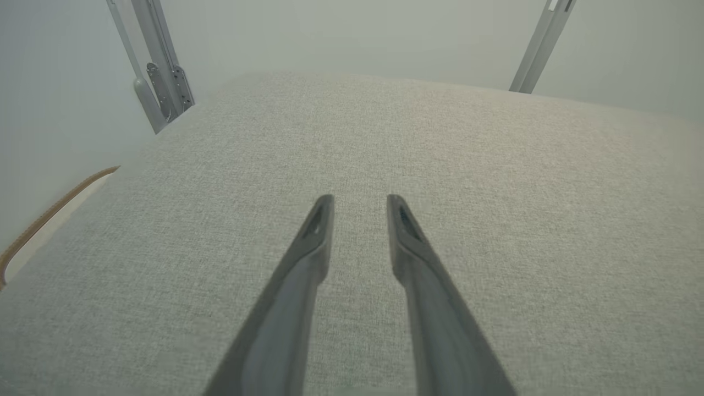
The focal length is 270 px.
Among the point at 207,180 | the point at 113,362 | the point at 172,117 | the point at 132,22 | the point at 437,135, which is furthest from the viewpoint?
the point at 172,117

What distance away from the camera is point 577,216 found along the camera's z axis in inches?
8.68

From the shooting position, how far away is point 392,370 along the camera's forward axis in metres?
0.15

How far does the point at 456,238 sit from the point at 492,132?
0.17m

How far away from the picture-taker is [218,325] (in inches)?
6.10

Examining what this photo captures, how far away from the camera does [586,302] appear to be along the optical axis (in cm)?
17.4

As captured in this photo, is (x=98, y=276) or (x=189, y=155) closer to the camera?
(x=98, y=276)

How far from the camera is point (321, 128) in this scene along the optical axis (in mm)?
301

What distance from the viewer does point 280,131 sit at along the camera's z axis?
29.5 cm

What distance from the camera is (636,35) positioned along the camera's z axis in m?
0.63

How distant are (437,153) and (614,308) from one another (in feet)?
0.60

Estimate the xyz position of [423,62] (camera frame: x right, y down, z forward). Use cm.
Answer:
(19.2, -33.9, 72.5)

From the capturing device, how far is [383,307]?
167mm

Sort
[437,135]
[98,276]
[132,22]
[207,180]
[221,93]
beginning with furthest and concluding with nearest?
[132,22], [221,93], [437,135], [207,180], [98,276]

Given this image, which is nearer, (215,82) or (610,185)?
(610,185)

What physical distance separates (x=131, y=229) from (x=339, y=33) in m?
0.68

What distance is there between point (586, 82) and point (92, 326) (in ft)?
3.50

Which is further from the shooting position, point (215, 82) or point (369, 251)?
point (215, 82)

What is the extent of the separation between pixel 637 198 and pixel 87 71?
2.994 feet

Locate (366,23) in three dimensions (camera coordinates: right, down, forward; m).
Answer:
(0.032, -0.417, 0.674)

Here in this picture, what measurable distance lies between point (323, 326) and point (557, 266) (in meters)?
0.17

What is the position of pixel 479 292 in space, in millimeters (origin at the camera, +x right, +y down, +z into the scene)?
(85, 72, 176)

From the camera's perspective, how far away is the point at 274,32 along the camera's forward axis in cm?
70.8
